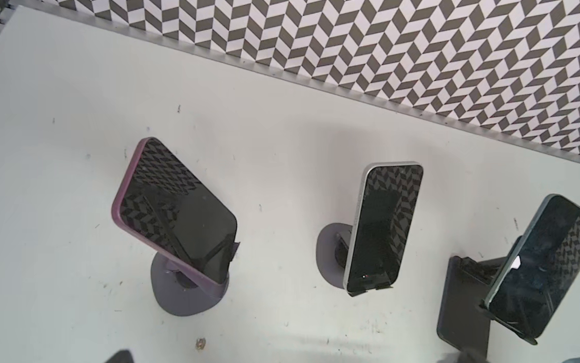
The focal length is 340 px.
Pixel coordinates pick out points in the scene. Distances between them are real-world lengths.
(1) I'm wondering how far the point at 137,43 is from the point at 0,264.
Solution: 0.321 meters
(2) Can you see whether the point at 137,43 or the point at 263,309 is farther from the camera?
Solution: the point at 137,43
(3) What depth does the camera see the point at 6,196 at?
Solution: 0.376 meters
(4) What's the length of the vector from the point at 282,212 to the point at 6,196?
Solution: 0.320 meters
